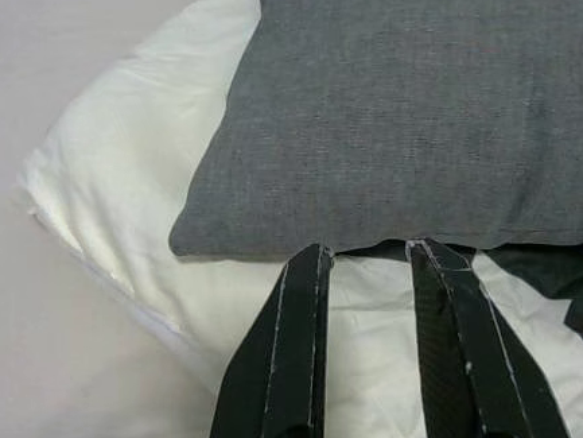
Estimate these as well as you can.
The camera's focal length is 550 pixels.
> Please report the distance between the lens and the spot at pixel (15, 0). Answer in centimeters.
approximately 50.3 centimeters
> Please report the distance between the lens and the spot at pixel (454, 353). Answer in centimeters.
approximately 8.0 centimeters
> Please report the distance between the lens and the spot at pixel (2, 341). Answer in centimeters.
approximately 35.0 centimeters
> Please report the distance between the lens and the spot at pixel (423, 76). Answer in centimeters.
approximately 22.4 centimeters
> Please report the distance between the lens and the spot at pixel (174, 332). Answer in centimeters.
approximately 29.2 centimeters
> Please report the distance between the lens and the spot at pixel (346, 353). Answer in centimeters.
approximately 26.4 centimeters
